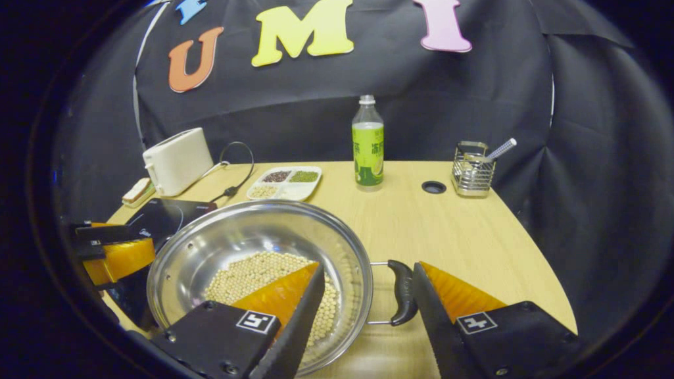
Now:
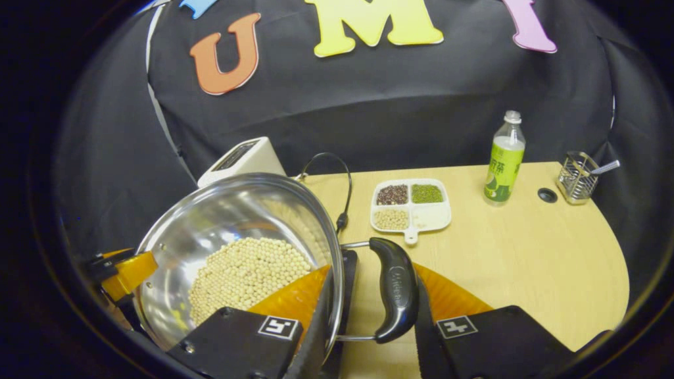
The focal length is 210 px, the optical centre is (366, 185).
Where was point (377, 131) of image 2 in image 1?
[290, 130]
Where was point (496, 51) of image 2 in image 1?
[399, 55]
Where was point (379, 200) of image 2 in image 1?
[264, 179]
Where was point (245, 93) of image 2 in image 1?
[199, 92]
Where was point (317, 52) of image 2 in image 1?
[253, 63]
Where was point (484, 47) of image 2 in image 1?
[394, 52]
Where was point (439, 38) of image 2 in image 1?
[350, 48]
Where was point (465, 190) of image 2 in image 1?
[343, 177]
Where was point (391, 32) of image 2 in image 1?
[311, 45]
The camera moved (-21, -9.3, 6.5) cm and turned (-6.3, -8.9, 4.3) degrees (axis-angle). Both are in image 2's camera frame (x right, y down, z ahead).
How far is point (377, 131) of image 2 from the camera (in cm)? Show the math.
Same point in image 1: (290, 130)
Lens distortion: too large to triangulate
Estimated depth ~ 61.2 cm
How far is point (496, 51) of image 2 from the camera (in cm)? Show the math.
Same point in image 1: (399, 55)
Lens distortion: too large to triangulate
Estimated depth ~ 39.8 cm
